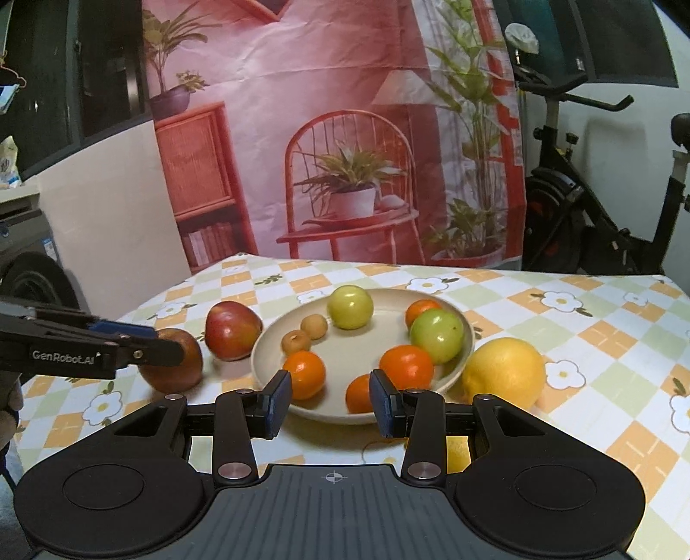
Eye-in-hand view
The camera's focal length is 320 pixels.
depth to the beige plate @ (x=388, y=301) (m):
0.36
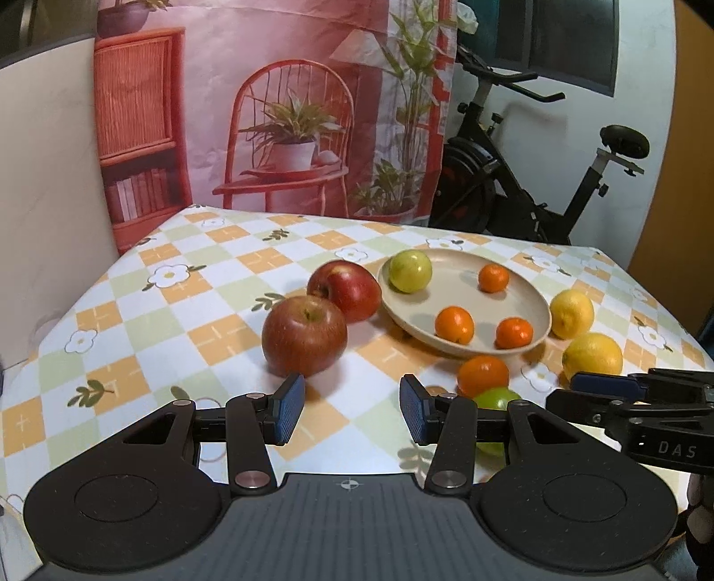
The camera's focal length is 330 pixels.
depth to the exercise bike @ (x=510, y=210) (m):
1.26
